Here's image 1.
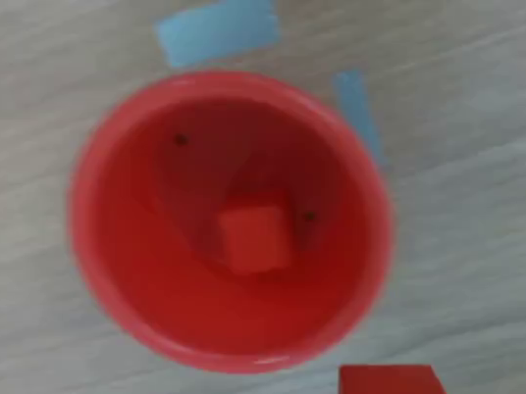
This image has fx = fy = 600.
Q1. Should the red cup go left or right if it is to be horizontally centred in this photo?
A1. right

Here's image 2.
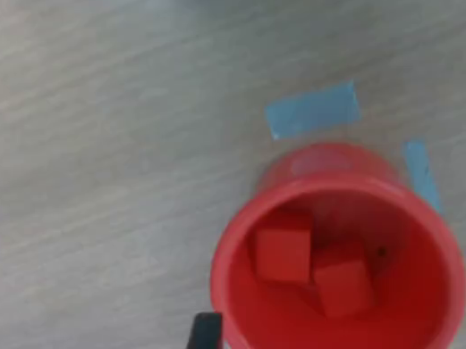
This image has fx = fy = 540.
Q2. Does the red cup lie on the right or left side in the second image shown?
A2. right

